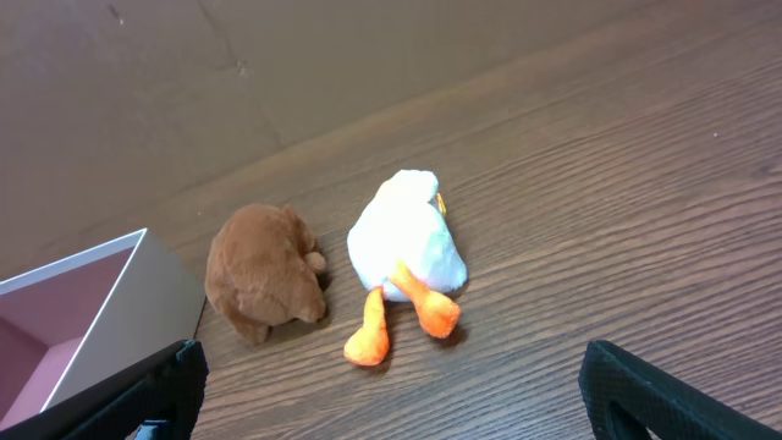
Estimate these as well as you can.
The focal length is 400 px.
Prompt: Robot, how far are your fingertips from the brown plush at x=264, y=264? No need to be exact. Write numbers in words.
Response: Two hundred twelve millimetres

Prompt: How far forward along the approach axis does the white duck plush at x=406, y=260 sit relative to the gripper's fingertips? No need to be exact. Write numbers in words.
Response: One hundred sixty-two millimetres

